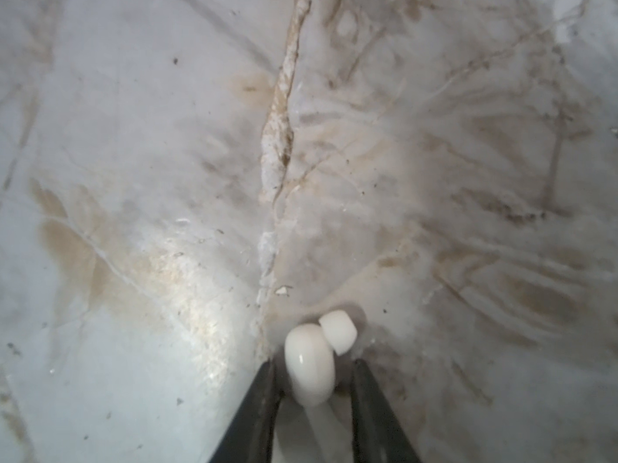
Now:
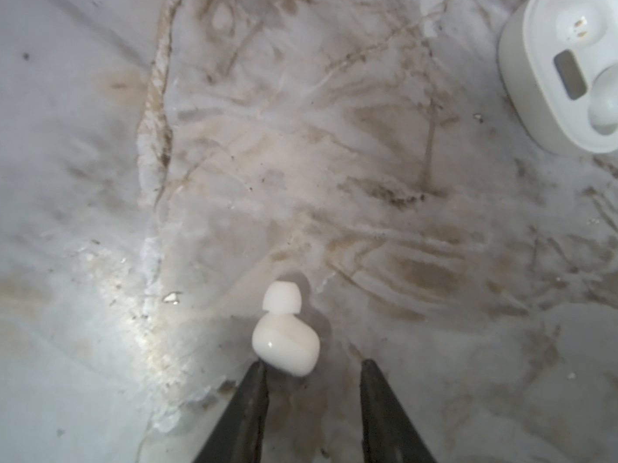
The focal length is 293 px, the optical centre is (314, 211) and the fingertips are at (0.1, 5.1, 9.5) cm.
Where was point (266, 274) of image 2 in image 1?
[373, 279]
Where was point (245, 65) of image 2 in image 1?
[365, 71]
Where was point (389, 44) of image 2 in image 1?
[515, 50]
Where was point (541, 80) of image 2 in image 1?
out of view
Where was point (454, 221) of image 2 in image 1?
[578, 244]
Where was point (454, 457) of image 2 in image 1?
out of view
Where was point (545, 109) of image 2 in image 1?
out of view
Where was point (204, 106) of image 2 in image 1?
[324, 110]
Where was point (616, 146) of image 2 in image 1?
out of view
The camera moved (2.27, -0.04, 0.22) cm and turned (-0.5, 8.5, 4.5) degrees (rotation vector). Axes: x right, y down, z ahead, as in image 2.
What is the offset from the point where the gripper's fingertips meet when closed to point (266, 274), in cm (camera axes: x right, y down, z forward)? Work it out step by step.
Same point in image 1: (373, 279)
Lens distortion: small
Without the rotation = (373, 279) rotated by (0.5, -8.5, -4.5) degrees = (334, 272)
Parallax in x = 334 − 266 = 68 px
Pixels from centre = 334 − 314 = 20 px
Depth = (focal length × move right − pixels from centre × move ahead) ÷ parallax = (293 × 2.27 − 20 × 0.22) ÷ 68 = (665.11 − 4.4) ÷ 68 = 660.71 ÷ 68 = 9.7 cm
Right of the camera = (x − centre x) × depth ÷ focal length = (266 − 314) × 9.7 ÷ 293 = -1.6 cm
Down from the camera = (y − centre y) × depth ÷ focal length = (274 − 211) × 9.7 ÷ 293 = 2.1 cm
Offset = (right, down, depth) − fingertips = (-1.6, 2.1, 9.7) − (0.1, 5.1, 9.5) = (-1.7, -3.0, 0.2) cm
Between the fingers? no
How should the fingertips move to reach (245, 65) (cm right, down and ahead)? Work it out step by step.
Same point in image 1: (365, 71)
Lens distortion: small
Without the rotation = (365, 71) rotated by (0.5, -8.5, -4.5) degrees = (310, 68)
Parallax in x = 310 − 245 = 65 px
Pixels from centre = 310 − 314 = -4 px
Depth = (focal length × move right − pixels from centre × move ahead) ÷ parallax = (293 × 2.27 − (-4) × 0.22) ÷ 65 = (665.11 − (-0.88)) ÷ 65 = 665.99 ÷ 65 = 10.2 cm
Right of the camera ≈ -2.4 cm
Down from the camera ≈ -4.8 cm
Offset = (right, down, depth) − fingertips = (-2.4, -4.8, 10.2) − (0.1, 5.1, 9.5) = (-2.5, -9.9, 0.7) cm
Between the fingers? no
